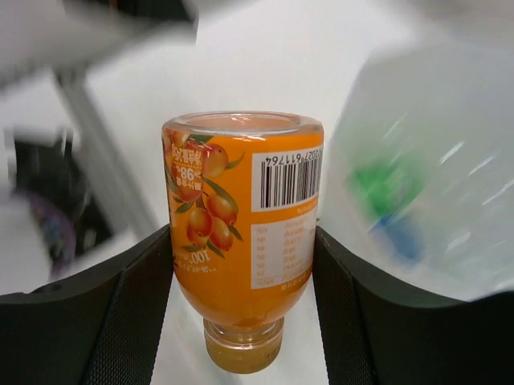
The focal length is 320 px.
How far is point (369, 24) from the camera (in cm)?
59.8
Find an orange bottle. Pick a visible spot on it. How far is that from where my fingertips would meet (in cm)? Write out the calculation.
Where the fingertips would meet: at (243, 232), depth ≈ 14.9 cm
Orange bottle: at (243, 170), depth ≈ 10.1 cm
Ahead = object depth - fingertip depth = 10.1 - 14.9 = -4.8 cm
Right of the fingertips ≈ 0.2 cm
Down from the fingertips ≈ -2.5 cm
Straight-line distance = sqrt(ahead^2 + right^2 + down^2) = sqrt((-4.8)^2 + 0.2^2 + (-2.5)^2) = 5.4 cm
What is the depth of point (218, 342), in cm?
14.0
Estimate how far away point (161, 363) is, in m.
0.415
